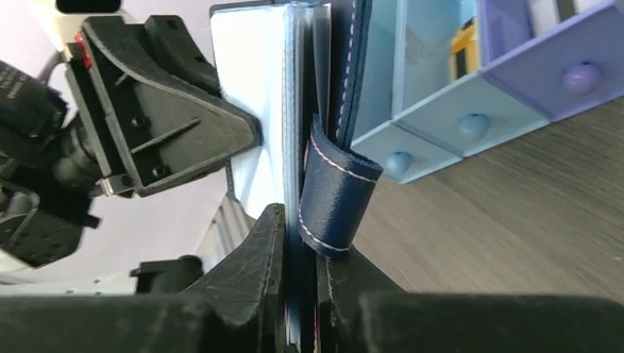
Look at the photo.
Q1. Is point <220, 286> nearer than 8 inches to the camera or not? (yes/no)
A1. yes

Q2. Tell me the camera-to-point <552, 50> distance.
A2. 10 inches

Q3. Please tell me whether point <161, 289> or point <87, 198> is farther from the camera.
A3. point <161, 289>

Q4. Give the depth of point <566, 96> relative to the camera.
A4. 11 inches

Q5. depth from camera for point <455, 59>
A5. 15 inches

